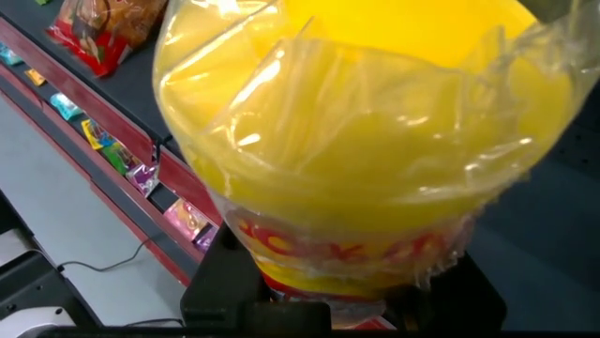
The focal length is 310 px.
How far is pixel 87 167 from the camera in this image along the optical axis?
1.350 meters

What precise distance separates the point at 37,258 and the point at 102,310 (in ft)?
2.853

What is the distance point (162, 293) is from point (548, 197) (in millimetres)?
1171

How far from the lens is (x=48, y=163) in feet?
4.659

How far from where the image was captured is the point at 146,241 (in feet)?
3.820

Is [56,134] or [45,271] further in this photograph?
[56,134]

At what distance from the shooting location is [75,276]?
3.853 ft

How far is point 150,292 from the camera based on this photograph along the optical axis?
3.689 feet

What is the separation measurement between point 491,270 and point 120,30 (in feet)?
1.787

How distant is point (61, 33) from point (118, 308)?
984 millimetres

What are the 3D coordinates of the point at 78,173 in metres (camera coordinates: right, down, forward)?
(-0.988, 0.011, 1.390)

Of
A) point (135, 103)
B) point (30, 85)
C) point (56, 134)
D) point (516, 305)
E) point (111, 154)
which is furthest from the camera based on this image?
point (56, 134)

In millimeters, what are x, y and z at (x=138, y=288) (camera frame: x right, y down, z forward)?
(-584, 433, 1133)

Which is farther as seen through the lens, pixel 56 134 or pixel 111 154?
pixel 56 134

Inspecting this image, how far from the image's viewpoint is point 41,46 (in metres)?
0.482

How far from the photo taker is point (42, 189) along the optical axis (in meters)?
1.354

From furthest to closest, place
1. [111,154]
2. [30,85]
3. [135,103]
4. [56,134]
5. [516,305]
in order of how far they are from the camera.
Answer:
[56,134] > [30,85] > [111,154] > [135,103] > [516,305]

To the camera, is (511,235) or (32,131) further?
(32,131)

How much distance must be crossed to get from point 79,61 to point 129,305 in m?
0.961

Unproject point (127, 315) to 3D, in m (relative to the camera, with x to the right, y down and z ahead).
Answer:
(-0.603, 0.513, 1.093)

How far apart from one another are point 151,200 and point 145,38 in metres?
0.438

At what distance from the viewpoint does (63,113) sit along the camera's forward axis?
948mm

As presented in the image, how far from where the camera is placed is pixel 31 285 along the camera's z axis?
39.6cm
